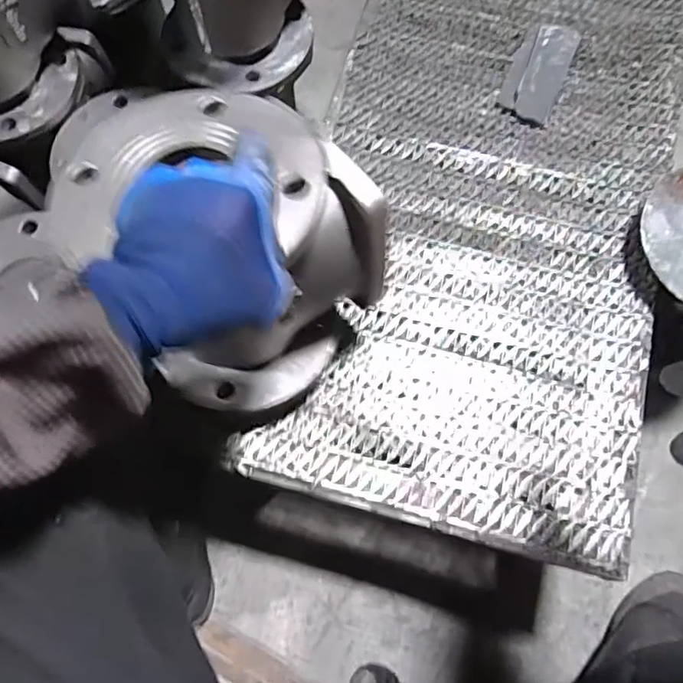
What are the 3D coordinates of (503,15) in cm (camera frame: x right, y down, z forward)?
(19.9, -40.0, 68.8)

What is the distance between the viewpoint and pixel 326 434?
1.740 ft

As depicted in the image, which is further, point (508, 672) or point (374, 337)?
point (508, 672)

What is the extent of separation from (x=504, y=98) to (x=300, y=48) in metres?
0.24

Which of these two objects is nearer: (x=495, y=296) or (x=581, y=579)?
(x=495, y=296)

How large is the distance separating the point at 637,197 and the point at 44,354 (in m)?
0.60

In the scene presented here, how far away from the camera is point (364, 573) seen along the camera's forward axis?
67.4 centimetres

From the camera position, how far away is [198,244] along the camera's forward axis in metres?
0.29

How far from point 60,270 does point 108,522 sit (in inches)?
6.49

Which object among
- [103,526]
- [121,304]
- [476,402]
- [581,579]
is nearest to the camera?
[121,304]

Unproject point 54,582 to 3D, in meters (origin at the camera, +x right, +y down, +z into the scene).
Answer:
(-0.156, 0.131, 0.305)

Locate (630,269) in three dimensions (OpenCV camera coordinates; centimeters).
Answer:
(30.1, -7.5, 58.3)

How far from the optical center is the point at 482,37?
2.226 ft

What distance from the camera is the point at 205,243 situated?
29.2 centimetres

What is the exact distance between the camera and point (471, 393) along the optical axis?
0.54m

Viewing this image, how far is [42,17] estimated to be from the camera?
23.26 inches

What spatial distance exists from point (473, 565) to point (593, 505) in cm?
22.3

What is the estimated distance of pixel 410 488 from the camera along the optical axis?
515 millimetres

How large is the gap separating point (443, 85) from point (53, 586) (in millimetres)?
624

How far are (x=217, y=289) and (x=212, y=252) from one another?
0.069ft

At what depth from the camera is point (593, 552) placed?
1.608 feet

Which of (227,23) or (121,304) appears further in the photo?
(227,23)

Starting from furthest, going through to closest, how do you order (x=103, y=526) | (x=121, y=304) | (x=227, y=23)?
(x=227, y=23), (x=103, y=526), (x=121, y=304)
